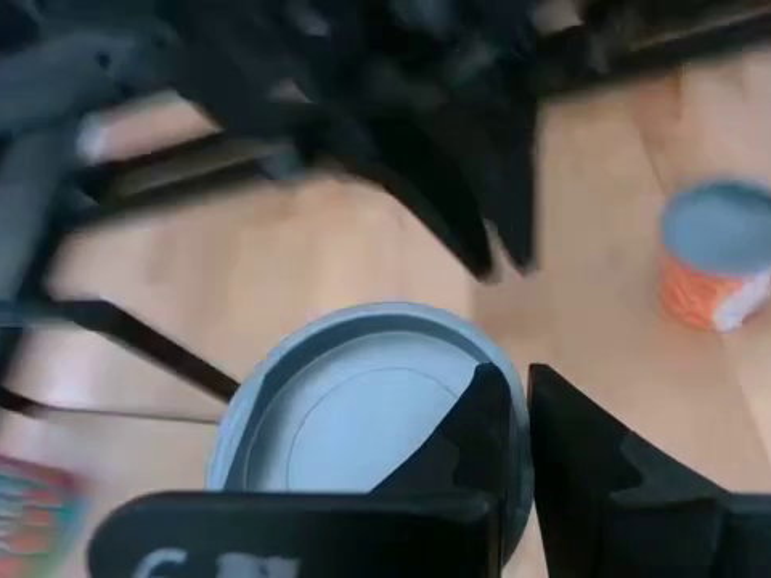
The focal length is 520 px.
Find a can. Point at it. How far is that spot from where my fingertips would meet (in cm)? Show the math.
Where the fingertips would meet: at (512, 385), depth ~ 11.0 cm
Can: at (728, 219), depth ~ 25.9 cm
Forward = object depth - fingertip depth = 25.9 - 11.0 = 14.9 cm
Right of the fingertips ~ 12.2 cm
Down from the fingertips ~ -5.7 cm
Distance = sqrt(forward**2 + right**2 + down**2) = sqrt(14.9**2 + 12.2**2 + (-5.7)**2) = 20.1 cm
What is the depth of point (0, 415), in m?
0.334
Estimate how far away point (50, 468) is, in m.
0.277
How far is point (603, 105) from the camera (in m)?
0.391
